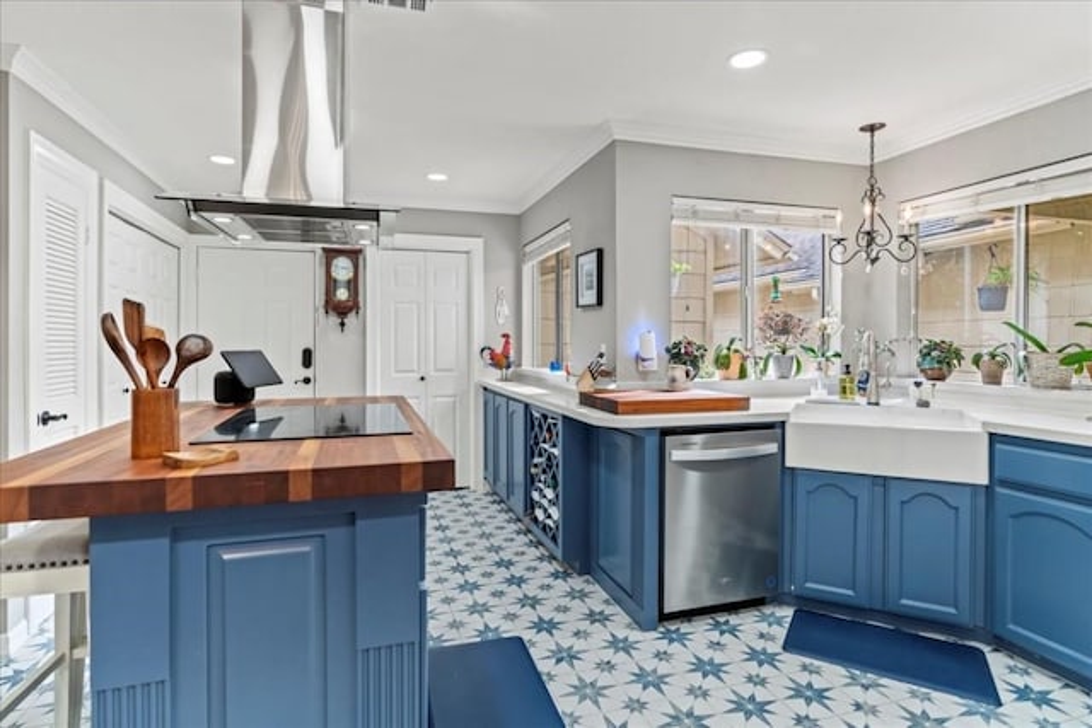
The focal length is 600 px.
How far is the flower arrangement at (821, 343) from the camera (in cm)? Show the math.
Edge pixels: (821, 317), (821, 364)
True size across the line of sight: about 28.0 cm
Size in the image = 364 - 317 = 47 px
Distance from the camera = focal length * true size / size in the image = 600 * 28.0 / 47 = 357.4 cm
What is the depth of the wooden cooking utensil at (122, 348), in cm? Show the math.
Edge pixels: (103, 313), (139, 390)
True size across the line of sight: about 20.0 cm
Size in the image = sqrt((139 - 103)^2 + (390 - 313)^2) = 85 px
Distance from the camera = focal length * true size / size in the image = 600 * 20.0 / 85 = 141.2 cm
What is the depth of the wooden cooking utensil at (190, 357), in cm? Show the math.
Edge pixels: (166, 385), (211, 341)
True size across the line of sight: about 16.8 cm
Size in the image = sqrt((211 - 166)^2 + (385 - 341)^2) = 63 px
Distance from the camera = focal length * true size / size in the image = 600 * 16.8 / 63 = 160.0 cm
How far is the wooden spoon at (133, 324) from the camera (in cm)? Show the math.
Edge pixels: (132, 299), (134, 350)
True size across the line of sight: about 12.3 cm
Size in the image = sqrt((134 - 132)^2 + (350 - 299)^2) = 51 px
Distance from the camera = focal length * true size / size in the image = 600 * 12.3 / 51 = 144.7 cm
